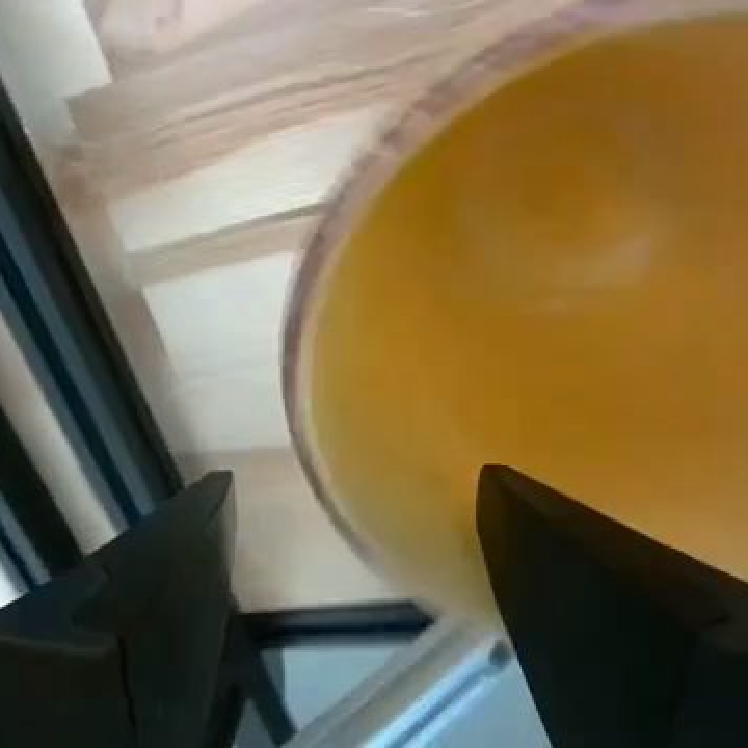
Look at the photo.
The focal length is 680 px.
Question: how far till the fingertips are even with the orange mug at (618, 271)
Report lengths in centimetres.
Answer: 4.6 cm.

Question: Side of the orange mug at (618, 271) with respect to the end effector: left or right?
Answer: Right.

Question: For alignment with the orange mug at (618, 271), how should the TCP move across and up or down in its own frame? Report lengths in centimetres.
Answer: 5.9 cm to the right and 2.9 cm up.

